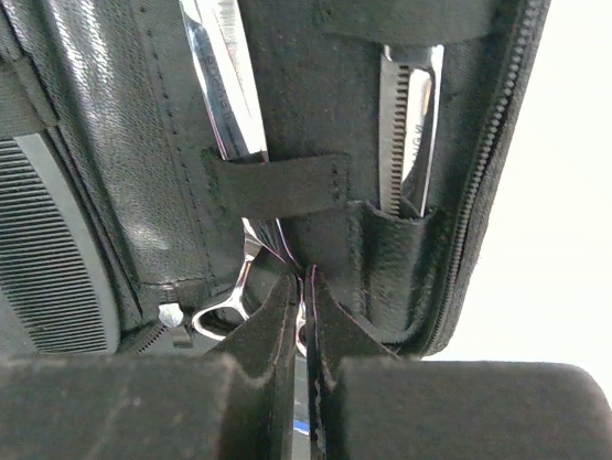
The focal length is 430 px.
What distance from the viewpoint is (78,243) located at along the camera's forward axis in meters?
0.135

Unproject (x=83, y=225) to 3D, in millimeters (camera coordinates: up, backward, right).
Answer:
(1, -132, -68)

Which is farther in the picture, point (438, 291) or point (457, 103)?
point (438, 291)

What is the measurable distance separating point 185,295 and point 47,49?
90mm

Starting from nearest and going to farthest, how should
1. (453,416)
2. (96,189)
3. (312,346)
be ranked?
1. (453,416)
2. (312,346)
3. (96,189)

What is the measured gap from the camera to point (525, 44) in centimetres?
8.4

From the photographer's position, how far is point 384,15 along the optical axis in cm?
8.7

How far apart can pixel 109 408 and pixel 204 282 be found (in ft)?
0.414

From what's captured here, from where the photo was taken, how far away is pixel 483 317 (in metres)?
0.162

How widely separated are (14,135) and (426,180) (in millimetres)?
109

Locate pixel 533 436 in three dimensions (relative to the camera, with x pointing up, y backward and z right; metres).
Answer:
(-0.015, -0.030, 0.016)

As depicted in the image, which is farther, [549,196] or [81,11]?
[549,196]

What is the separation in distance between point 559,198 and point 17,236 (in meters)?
0.162

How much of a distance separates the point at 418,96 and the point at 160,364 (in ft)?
0.275

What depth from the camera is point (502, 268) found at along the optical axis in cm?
14.4

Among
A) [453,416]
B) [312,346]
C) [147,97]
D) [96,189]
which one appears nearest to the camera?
[453,416]

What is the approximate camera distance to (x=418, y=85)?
96 mm

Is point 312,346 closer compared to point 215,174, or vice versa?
point 312,346

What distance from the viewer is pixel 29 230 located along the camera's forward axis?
0.430 feet

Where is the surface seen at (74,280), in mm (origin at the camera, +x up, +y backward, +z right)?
(-17, -144, -77)

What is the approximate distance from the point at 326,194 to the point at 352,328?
0.040 metres

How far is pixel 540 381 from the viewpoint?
3.3 cm

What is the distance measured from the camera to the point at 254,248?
0.465 feet
